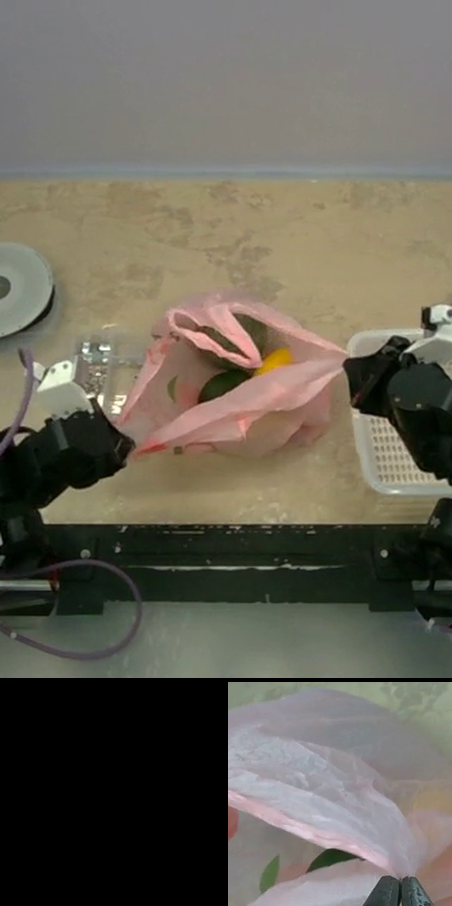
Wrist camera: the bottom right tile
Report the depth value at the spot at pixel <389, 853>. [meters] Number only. 0.157
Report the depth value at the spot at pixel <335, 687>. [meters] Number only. 0.544
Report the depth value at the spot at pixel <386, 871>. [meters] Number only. 0.153
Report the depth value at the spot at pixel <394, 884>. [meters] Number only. 0.130
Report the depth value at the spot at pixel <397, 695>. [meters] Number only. 0.478
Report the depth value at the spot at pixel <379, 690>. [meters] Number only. 0.499
